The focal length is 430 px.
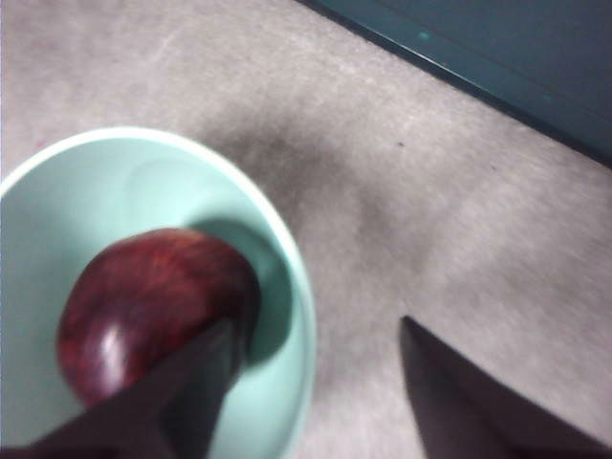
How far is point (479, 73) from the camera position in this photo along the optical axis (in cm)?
15.3

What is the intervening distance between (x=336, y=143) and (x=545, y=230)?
8.1cm

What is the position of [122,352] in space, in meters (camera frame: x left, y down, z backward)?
(0.050, 0.033, -0.115)

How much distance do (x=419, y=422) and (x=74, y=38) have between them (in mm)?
209

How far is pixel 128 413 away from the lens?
76 mm

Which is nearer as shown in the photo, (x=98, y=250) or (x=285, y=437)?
(x=285, y=437)

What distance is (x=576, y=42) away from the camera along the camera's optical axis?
0.486ft

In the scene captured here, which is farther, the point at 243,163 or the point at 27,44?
the point at 27,44

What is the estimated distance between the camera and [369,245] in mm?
164

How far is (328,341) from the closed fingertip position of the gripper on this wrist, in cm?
4.5

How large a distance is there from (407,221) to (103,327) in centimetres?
10.6

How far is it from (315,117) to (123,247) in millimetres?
86

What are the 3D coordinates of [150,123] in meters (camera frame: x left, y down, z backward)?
(0.070, -0.045, -0.185)

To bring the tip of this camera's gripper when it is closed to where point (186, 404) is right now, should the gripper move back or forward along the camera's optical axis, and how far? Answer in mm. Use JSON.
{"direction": "back", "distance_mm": 33}

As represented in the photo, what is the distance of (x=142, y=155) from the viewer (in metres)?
0.15

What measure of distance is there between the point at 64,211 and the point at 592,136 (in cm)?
18.5

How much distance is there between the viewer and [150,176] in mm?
157

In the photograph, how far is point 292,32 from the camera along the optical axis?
174 millimetres

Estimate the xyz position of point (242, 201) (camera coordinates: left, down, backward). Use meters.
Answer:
(0.025, -0.009, -0.150)

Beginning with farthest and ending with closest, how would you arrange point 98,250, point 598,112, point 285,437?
point 98,250
point 598,112
point 285,437

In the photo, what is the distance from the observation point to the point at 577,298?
148 millimetres

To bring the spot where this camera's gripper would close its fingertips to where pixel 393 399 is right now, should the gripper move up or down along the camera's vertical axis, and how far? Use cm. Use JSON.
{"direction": "down", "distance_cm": 3.4}

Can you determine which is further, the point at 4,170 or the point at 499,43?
the point at 4,170

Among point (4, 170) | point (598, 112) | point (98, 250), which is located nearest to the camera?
point (598, 112)

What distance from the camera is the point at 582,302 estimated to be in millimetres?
148

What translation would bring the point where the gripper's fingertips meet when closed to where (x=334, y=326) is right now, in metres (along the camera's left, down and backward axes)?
(-0.007, 0.008, -0.043)

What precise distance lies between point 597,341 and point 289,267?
108 mm
